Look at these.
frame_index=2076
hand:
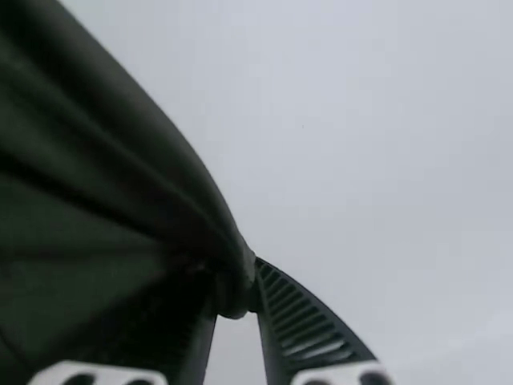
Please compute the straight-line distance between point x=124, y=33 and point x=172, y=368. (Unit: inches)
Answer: About 9 inches
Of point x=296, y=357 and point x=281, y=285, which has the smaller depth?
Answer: Point x=296, y=357
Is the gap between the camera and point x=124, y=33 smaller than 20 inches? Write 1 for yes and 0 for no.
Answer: 1
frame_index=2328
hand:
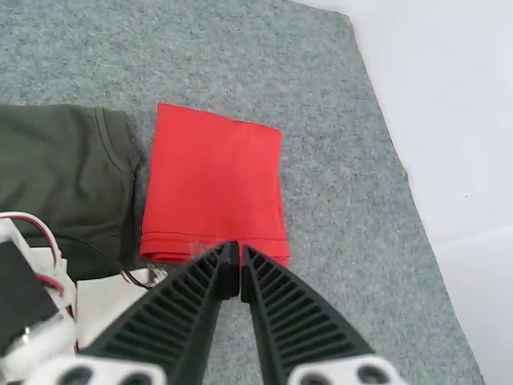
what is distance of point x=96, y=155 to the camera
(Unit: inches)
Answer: About 12 inches
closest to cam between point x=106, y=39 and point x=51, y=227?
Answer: Point x=51, y=227
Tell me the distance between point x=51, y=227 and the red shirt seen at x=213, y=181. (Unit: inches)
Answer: About 6 inches
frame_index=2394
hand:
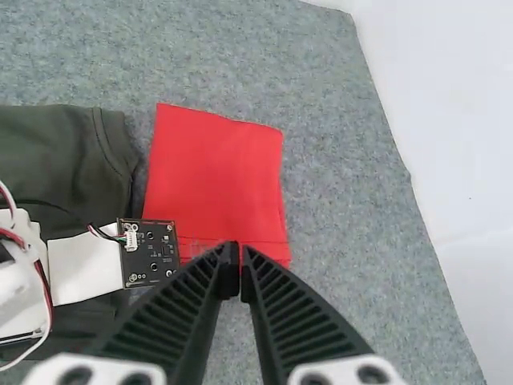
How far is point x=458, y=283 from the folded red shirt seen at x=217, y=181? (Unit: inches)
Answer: About 14 inches
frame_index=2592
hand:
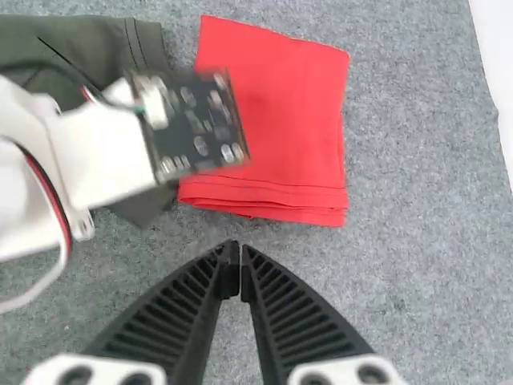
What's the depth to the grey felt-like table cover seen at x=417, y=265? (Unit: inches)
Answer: About 14 inches
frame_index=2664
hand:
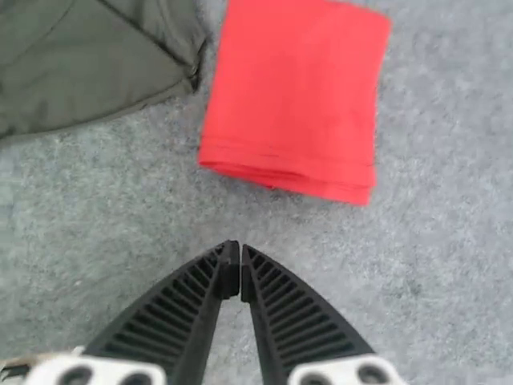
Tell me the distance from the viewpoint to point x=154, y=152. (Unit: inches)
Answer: About 10 inches
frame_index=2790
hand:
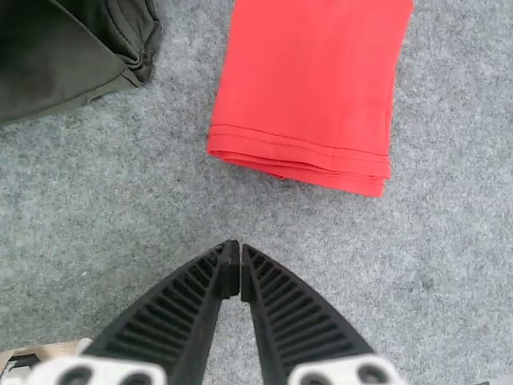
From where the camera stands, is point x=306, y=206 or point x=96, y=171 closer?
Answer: Point x=96, y=171
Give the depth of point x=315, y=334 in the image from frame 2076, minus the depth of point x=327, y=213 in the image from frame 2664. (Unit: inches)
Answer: -9 inches
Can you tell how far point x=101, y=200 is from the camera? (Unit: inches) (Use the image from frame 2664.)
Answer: About 10 inches
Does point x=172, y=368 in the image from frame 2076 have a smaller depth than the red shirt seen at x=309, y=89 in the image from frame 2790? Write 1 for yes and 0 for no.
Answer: 1
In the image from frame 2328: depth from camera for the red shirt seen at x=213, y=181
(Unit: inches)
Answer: About 14 inches
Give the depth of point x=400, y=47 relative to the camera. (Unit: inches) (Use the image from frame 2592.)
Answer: About 16 inches
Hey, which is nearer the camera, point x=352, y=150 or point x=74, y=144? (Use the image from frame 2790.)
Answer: Point x=74, y=144
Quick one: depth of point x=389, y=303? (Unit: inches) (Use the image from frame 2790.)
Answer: About 13 inches
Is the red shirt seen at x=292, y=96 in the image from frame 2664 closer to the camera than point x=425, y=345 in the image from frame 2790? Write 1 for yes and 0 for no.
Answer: 1
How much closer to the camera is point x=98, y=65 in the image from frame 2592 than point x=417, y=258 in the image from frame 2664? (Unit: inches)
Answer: 2 inches
